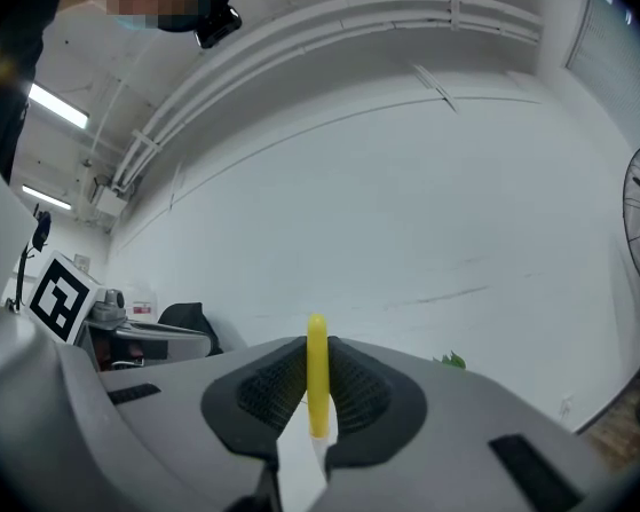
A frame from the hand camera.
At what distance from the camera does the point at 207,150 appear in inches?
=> ~56.7 inches
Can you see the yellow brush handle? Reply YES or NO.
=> YES
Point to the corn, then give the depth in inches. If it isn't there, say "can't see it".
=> can't see it
